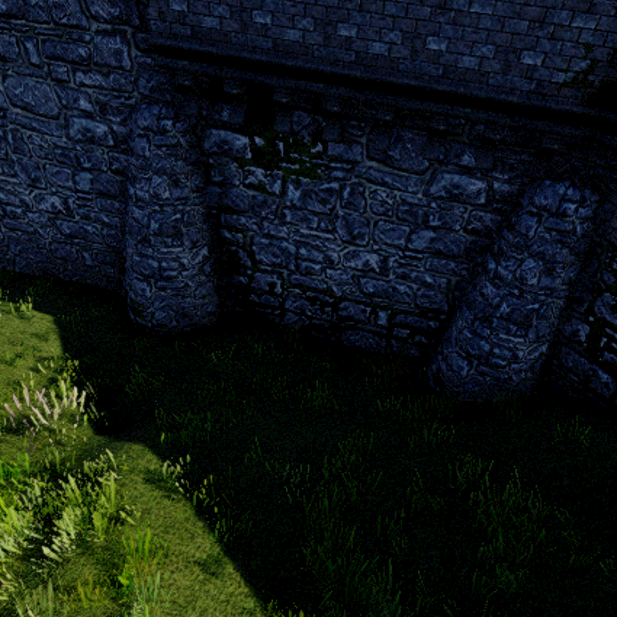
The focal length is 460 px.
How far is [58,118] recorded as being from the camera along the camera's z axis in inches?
444

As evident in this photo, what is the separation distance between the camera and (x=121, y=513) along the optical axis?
6.23 metres

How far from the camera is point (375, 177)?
9764 mm

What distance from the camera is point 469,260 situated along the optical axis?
10.1 meters

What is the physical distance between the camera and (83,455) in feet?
26.7

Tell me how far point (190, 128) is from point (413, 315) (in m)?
6.55

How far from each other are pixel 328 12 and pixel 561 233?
5.52 metres

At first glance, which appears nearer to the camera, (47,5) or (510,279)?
(510,279)

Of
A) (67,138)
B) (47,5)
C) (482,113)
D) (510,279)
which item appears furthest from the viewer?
(67,138)

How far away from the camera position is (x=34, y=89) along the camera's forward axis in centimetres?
1106

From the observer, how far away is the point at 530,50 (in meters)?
7.38

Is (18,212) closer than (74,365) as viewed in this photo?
No

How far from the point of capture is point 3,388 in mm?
9775

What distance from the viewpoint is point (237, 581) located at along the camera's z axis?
5747mm

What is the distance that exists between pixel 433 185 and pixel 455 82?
79.2 inches

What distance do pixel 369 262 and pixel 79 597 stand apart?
8.19 m

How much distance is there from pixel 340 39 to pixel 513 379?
718 cm

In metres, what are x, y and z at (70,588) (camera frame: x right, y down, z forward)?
(-2.79, 3.32, 5.46)

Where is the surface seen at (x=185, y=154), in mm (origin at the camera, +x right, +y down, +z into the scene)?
(-2615, -3283, 10431)

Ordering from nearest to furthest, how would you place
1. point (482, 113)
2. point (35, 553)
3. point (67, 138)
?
point (35, 553) → point (482, 113) → point (67, 138)

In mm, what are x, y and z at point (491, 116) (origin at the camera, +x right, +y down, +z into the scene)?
(3213, -3308, 8131)

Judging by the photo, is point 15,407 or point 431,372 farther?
point 431,372

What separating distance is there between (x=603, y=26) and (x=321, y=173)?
532cm
